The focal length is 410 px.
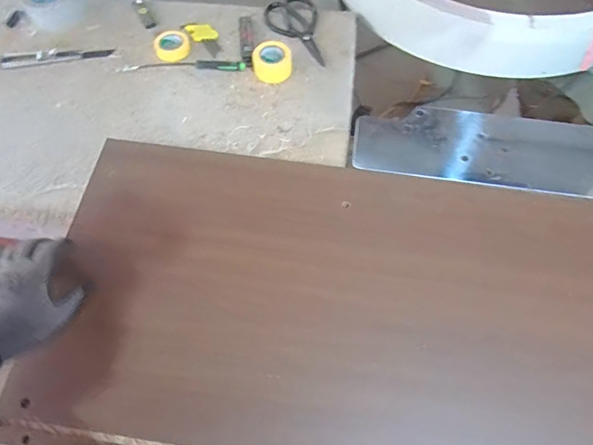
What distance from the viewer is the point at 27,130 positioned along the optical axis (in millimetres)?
704

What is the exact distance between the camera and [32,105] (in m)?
0.723

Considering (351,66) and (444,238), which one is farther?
(351,66)

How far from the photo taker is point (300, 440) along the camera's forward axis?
18.72 inches

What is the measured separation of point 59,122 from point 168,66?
0.683 ft

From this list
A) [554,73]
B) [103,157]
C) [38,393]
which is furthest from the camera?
[554,73]

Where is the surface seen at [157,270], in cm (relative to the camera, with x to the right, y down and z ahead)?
(-18.6, 6.4, 55.5)

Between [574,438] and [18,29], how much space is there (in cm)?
109.0

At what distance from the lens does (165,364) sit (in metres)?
0.518

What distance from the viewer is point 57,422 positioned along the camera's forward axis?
19.00 inches

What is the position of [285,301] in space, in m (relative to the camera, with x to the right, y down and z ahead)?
(-0.014, 0.104, 0.546)

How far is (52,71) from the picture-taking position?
0.756 m

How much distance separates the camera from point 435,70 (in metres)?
1.843

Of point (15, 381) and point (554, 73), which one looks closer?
point (15, 381)

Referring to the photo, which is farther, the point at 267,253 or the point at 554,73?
the point at 554,73

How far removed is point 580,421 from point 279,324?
36.7cm

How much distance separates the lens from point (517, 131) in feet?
2.148

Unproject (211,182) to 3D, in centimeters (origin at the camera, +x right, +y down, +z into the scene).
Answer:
(-12.4, -5.7, 60.0)

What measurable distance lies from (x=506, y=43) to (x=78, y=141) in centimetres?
72.1

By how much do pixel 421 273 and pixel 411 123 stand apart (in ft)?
0.845

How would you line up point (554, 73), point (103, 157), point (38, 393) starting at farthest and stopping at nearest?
point (554, 73) > point (103, 157) > point (38, 393)

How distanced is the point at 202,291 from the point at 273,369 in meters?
0.138

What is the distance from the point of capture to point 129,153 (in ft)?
2.060
